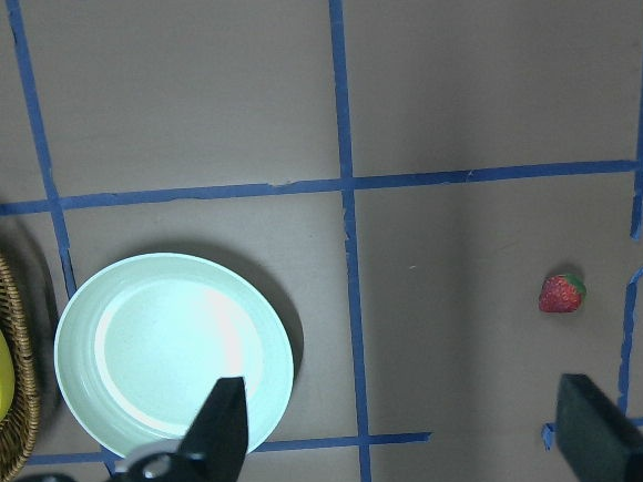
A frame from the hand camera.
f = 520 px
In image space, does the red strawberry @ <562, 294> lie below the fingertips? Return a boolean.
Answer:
false
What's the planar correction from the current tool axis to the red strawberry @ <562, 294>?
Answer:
14.2 cm to the right, 3.8 cm down
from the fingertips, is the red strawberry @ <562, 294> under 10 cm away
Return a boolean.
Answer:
false
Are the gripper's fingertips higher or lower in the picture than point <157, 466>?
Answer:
higher
